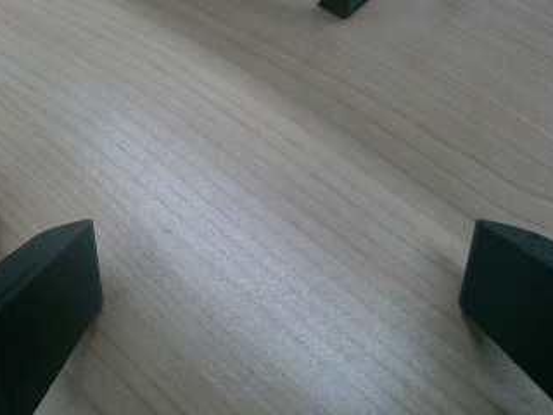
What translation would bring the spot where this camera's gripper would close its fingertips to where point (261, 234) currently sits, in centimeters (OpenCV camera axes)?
(-0.3, 0.0, -2.1)

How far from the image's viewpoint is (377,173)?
4.02 inches

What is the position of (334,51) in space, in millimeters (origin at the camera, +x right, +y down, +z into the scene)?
(18, -50, 123)

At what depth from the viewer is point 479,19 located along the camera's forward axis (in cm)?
13.3

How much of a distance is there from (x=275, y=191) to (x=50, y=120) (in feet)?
0.23

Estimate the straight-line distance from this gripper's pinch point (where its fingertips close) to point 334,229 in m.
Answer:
0.02

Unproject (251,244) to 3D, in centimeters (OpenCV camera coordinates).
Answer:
(-0.6, 0.9, 9.1)

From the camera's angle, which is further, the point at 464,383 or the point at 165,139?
the point at 165,139

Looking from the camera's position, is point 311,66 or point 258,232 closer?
point 258,232

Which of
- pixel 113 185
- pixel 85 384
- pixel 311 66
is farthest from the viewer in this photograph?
pixel 311 66

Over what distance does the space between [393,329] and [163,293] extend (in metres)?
0.05

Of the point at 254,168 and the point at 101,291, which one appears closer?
the point at 101,291

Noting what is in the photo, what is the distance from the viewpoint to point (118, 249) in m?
0.09

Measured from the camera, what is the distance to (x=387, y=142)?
0.11m

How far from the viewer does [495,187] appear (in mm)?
102

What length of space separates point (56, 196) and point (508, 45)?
0.15 m

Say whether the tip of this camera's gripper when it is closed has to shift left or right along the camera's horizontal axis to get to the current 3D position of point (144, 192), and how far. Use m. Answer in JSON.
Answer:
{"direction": "left", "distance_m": 0.034}

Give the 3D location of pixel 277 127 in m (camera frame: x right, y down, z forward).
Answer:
(0.000, -0.023, 0.107)

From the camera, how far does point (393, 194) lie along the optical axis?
0.10 metres

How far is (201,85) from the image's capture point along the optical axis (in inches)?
4.45

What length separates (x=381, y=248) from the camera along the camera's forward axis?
0.09m

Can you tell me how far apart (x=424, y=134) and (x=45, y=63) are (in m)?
0.12

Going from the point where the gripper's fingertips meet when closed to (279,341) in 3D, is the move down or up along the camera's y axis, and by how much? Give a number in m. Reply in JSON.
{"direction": "down", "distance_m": 0.022}

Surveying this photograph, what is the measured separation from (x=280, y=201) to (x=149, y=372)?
50 mm

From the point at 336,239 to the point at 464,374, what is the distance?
38 mm

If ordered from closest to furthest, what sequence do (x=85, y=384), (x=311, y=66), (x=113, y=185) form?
(x=85, y=384) < (x=113, y=185) < (x=311, y=66)

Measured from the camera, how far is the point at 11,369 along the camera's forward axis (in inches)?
1.91
